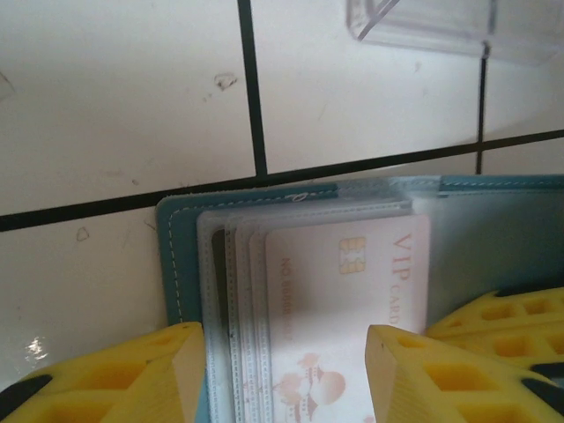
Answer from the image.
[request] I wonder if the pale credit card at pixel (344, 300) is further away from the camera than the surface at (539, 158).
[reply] No.
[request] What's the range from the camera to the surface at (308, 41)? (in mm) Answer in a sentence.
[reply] The camera is separated from the surface at (308, 41) by 107 millimetres.
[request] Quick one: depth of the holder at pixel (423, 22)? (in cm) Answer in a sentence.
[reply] From where the picture was taken, the holder at pixel (423, 22) is about 12.2 centimetres away.
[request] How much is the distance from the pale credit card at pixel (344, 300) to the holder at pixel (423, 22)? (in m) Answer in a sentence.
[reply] The distance of the pale credit card at pixel (344, 300) from the holder at pixel (423, 22) is about 0.100 metres.
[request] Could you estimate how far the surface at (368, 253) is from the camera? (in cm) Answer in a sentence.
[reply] The z-distance from the camera to the surface at (368, 253) is 11.1 centimetres.
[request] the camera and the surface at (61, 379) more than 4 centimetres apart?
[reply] Yes.
